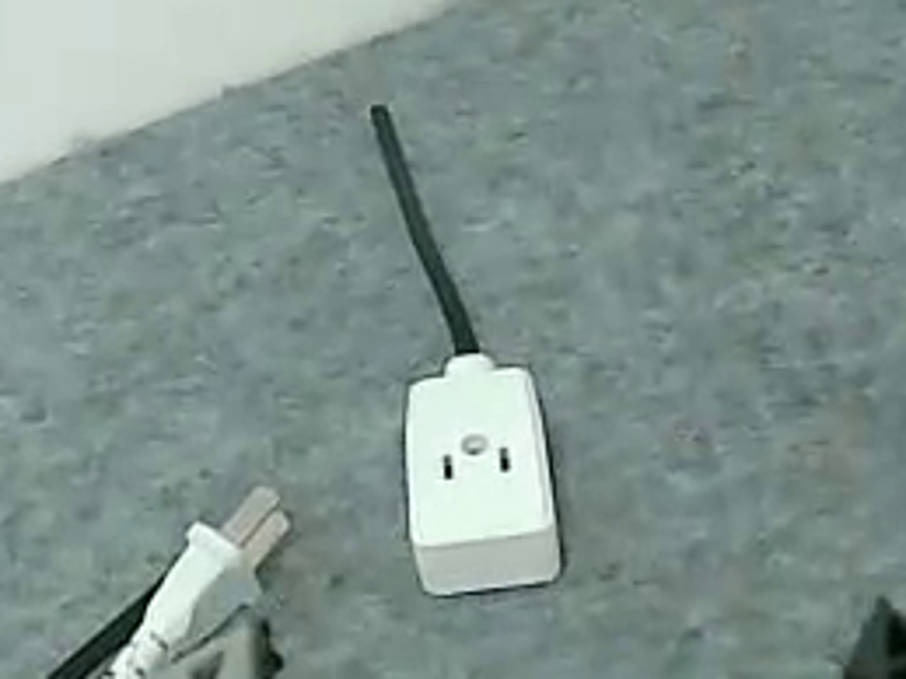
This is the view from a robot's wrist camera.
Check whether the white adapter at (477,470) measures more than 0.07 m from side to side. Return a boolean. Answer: False
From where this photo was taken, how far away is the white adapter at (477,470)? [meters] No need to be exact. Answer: 0.33 m
